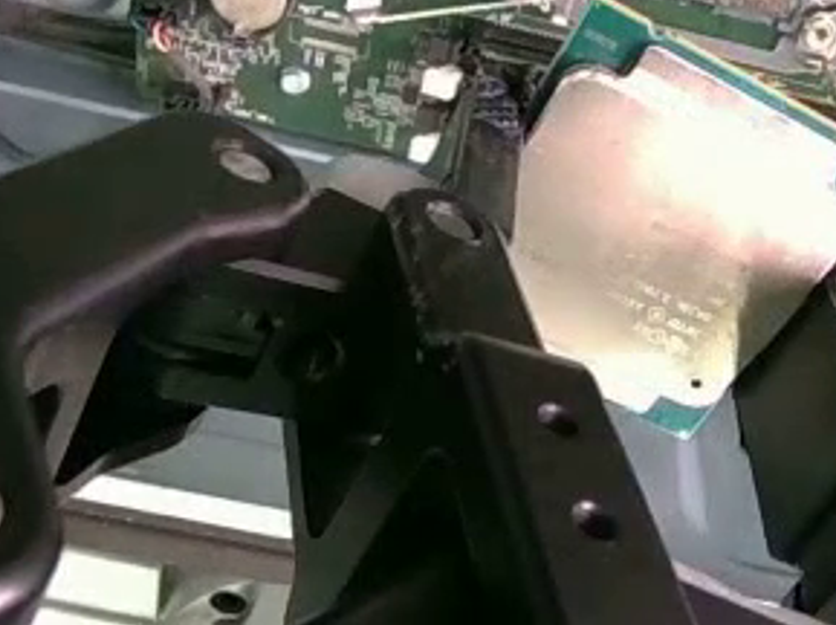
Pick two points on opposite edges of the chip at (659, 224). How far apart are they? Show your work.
Actual size ≈ 4.2 cm
Edge pixels: (522, 146), (800, 306)
Size in pixels = sqrt((800 - 522)^2 + (306 - 146)^2) = 321 px
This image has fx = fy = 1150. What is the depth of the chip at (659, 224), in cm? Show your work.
Distance = focal length * actual size / size in pixels = 1150 * 4.2 / 321 = 15.0 cm
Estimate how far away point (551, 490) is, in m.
0.08
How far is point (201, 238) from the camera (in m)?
0.10
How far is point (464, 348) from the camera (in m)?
0.09
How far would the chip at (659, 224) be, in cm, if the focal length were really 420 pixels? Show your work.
Distance = focal length * actual size / size in pixels = 420 * 4.2 / 321 = 5.5 cm
